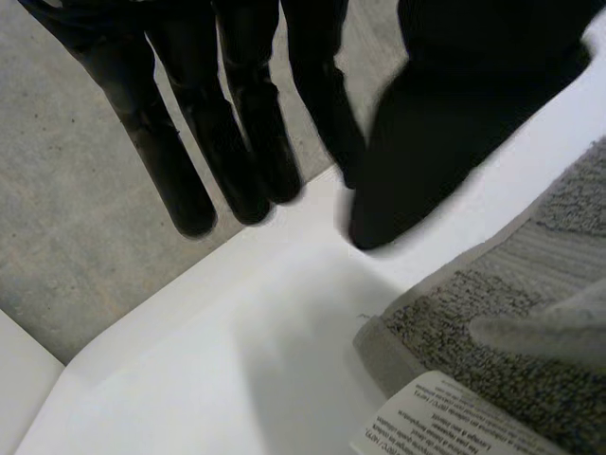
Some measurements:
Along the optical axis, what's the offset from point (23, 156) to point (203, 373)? Looks like -0.171 m.
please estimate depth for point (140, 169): Approximately 0.449 m.
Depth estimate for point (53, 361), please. It's roughly 0.438 m from the lens.
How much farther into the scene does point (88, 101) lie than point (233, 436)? Roughly 0.243 m.
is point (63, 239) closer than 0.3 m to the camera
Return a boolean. false
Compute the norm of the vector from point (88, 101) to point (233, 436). ~0.404 m
